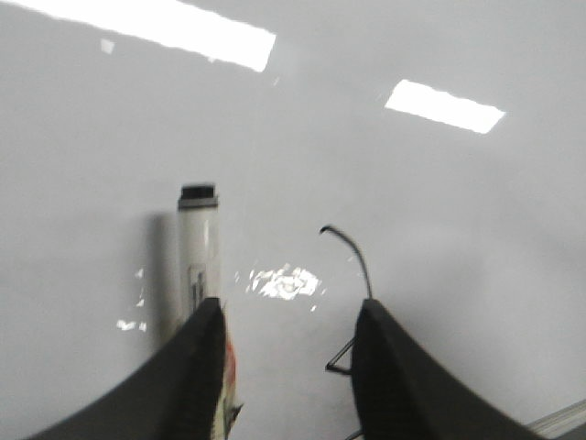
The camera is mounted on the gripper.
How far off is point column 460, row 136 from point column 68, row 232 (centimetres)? 25.4 centimetres.
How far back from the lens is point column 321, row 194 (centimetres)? 24.2 centimetres.
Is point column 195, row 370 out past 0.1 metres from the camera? No.
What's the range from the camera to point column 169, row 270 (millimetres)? 193 millimetres.
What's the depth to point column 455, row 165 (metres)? 0.312 metres.
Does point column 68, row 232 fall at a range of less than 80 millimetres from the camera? No.
